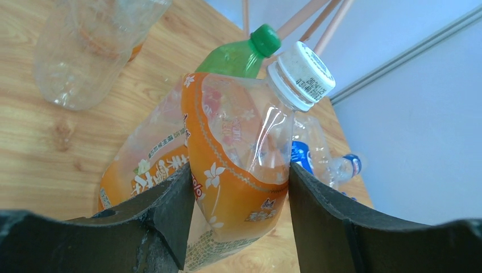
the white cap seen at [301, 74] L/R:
right
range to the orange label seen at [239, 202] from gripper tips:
3 centimeters
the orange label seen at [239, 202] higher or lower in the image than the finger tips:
lower
